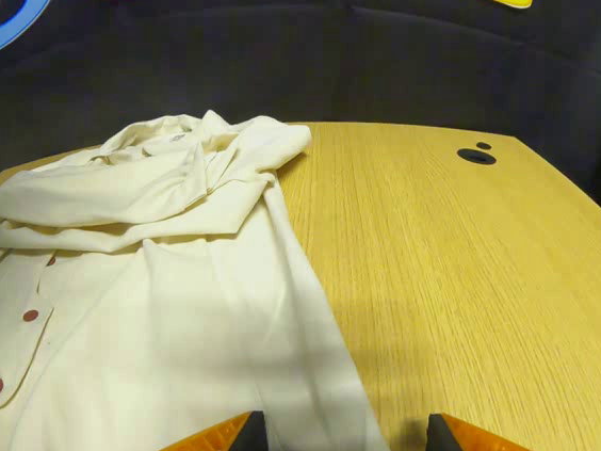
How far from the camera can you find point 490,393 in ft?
0.44

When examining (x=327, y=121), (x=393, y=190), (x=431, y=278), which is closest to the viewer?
(x=431, y=278)

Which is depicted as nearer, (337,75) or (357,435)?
(357,435)

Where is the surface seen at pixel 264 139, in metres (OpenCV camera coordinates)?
(-0.042, -0.111, 0.374)

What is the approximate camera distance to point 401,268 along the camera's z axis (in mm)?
224

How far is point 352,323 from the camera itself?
0.606 feet

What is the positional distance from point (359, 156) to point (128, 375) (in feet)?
1.18

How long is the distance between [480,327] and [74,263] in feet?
1.04

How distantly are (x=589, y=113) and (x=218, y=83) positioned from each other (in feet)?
2.23

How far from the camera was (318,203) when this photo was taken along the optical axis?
0.31 meters

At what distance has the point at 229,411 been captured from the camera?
13.8cm

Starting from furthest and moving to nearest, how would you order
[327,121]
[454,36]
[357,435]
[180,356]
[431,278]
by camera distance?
1. [327,121]
2. [454,36]
3. [431,278]
4. [180,356]
5. [357,435]

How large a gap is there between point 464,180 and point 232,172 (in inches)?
9.72

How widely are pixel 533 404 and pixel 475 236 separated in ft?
0.55

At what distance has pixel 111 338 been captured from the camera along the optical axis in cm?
17.6

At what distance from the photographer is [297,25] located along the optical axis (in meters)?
0.42

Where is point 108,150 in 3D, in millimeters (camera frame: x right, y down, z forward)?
(-286, -137, 440)

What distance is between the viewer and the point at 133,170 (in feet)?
1.17

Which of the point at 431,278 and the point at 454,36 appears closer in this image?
the point at 431,278

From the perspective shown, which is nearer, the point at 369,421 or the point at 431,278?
the point at 369,421

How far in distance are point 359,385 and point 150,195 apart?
245mm

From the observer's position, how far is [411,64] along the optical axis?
1.508 ft

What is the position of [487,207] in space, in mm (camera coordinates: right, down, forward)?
(180, -26, 298)
